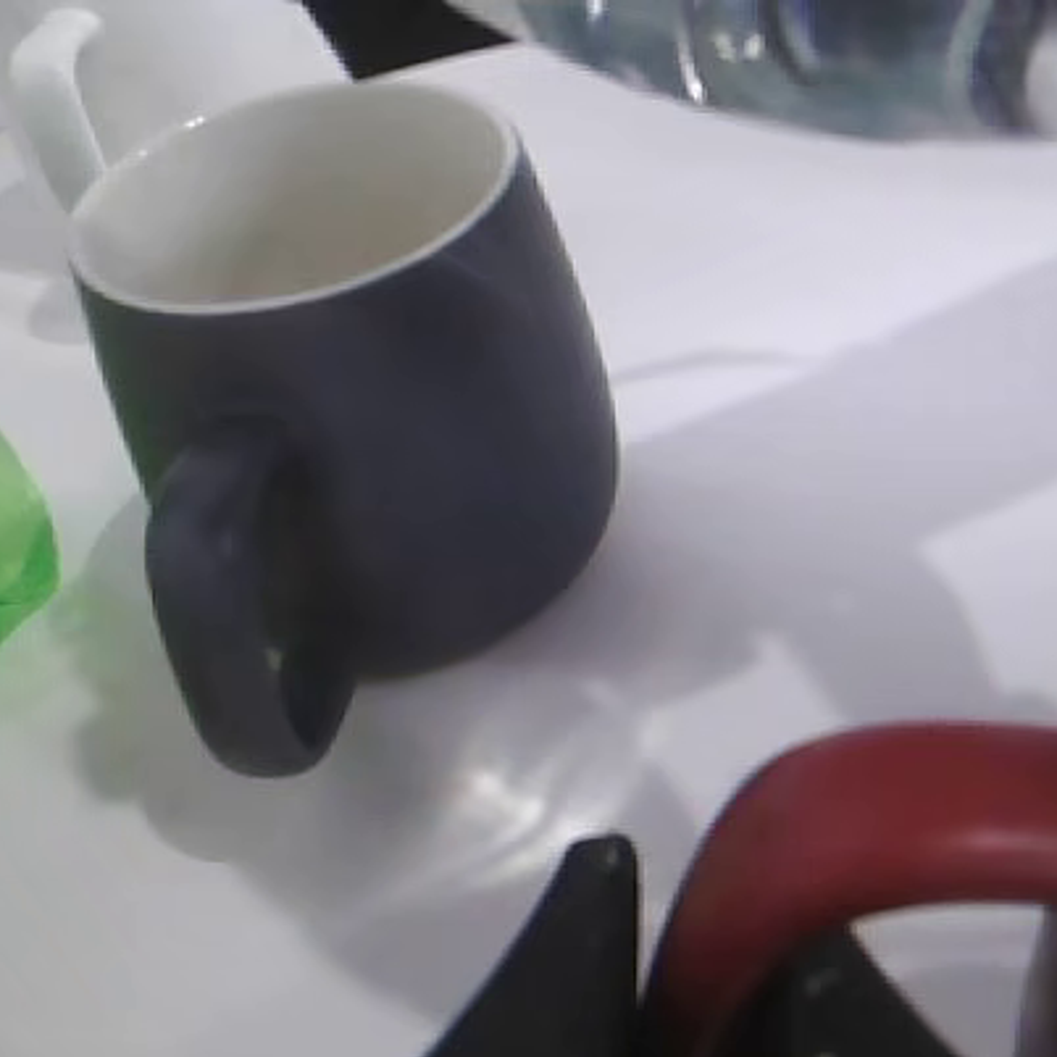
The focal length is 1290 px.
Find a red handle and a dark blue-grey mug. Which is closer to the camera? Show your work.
Red handle: at (890, 816), depth ≈ 8.0 cm
Dark blue-grey mug: at (332, 301), depth ≈ 19.0 cm
Comparison: 8.0 < 19.0
Closer to the camera: red handle
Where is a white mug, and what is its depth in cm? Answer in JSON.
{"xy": [93, 77], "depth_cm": 31.0}
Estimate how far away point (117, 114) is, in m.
0.318
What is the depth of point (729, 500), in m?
0.269
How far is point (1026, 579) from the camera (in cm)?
24.3
